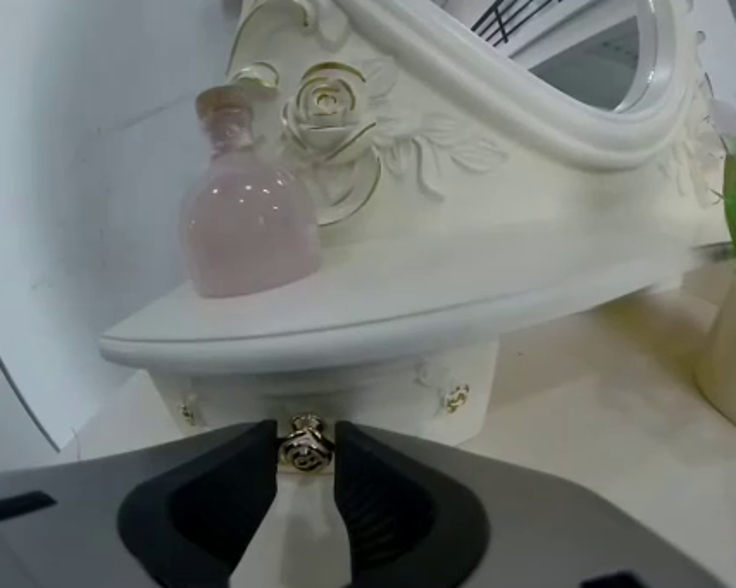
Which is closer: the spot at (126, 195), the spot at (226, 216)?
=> spot at (226, 216)
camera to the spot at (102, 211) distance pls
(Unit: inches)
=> 7.1
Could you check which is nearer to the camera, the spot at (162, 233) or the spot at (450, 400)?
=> spot at (450, 400)
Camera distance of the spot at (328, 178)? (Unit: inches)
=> 6.8
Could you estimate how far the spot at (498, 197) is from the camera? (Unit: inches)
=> 7.6
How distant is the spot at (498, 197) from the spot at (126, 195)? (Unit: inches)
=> 13.3
